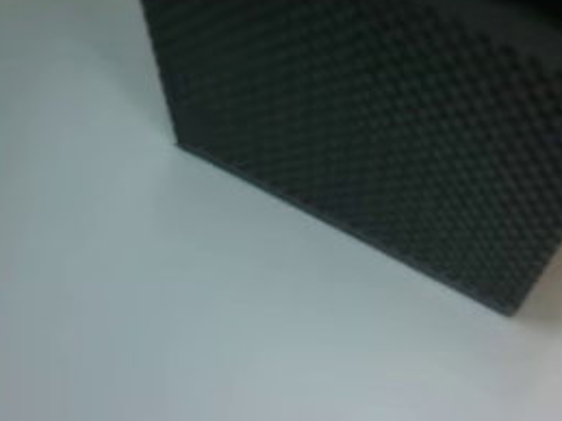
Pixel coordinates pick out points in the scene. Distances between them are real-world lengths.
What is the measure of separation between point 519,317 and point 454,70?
0.090m

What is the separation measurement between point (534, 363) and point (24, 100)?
0.350ft

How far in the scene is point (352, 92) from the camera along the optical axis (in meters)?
0.181

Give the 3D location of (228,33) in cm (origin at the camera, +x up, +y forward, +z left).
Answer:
(2.5, 18.4, 0.7)

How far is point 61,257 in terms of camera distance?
24.3 centimetres

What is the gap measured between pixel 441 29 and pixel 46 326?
0.115 m

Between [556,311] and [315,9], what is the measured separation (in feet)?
0.323

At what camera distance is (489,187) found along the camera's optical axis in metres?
0.188

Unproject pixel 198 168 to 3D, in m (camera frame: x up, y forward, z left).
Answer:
(0.008, 0.248, 0.016)

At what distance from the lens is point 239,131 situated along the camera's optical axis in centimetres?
22.0

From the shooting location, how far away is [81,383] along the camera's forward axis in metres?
0.236

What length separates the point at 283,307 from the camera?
24.0 cm

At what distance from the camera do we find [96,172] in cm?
24.8

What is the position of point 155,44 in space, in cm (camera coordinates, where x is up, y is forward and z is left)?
(2.6, 20.3, 2.0)

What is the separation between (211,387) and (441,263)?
0.151 feet

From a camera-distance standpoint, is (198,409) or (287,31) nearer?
(287,31)

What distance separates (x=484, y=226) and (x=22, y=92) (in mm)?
98

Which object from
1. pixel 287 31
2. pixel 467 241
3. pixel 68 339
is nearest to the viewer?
pixel 287 31

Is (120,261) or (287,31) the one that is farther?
(120,261)

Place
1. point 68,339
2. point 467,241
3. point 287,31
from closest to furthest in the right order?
1. point 287,31
2. point 467,241
3. point 68,339

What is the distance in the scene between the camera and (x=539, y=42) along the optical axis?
142 mm

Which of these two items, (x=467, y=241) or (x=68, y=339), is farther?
(x=68, y=339)

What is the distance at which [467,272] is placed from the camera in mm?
228
